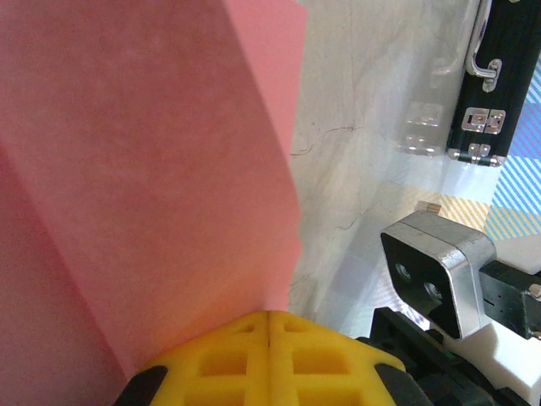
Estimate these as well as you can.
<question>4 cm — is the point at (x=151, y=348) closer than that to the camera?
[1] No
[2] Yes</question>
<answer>1</answer>
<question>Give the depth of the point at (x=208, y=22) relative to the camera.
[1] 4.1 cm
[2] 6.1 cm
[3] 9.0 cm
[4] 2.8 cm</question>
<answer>2</answer>
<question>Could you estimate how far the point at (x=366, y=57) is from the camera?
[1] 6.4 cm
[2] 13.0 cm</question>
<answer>2</answer>
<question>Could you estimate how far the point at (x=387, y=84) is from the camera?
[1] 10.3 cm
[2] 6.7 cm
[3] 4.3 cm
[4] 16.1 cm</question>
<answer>4</answer>
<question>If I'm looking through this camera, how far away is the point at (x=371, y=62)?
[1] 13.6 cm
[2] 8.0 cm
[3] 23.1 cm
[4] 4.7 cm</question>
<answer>1</answer>
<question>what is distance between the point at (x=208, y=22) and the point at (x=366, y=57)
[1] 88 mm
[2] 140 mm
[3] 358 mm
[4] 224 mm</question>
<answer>1</answer>
